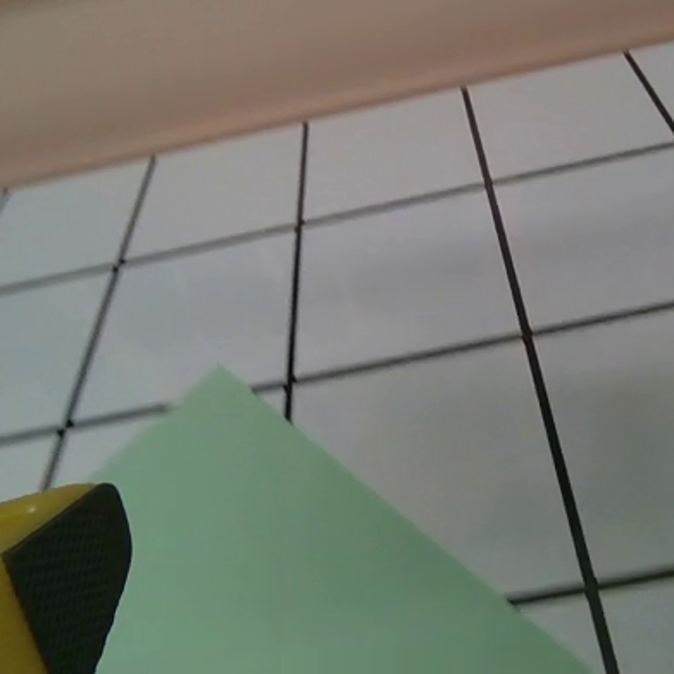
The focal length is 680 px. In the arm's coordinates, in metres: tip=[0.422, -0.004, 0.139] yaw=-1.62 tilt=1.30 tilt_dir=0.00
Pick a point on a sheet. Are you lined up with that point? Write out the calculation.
Sheet: at (266, 554)
Where the gripper would land if lowered straight down: below the picture
Gap right in the picture ≈ -0.088 m
Gap up in the picture ≈ 0.061 m
Picture right, in the arm's axes = (cos(yaw), sin(yaw)) = (cos(-1.62), sin(-1.62)) = (-0.049, -0.999)
Picture up, in the arm's axes = (-sin(yaw), cos(yaw)) = (0.999, -0.049)
Move = gap right · picture right + gap up · picture up = -0.088 · (-0.049, -0.999) + 0.061 · (0.999, -0.049) = (0.065, 0.085) m
Goal = tip + move = (0.422, -0.004) + (0.065, 0.085) = (0.487, 0.081) m
Length of the move = √(0.065² + 0.085²) = 0.107 m
Lined up (within 0.02 m)? 0.107 ≥ 0.02, so no
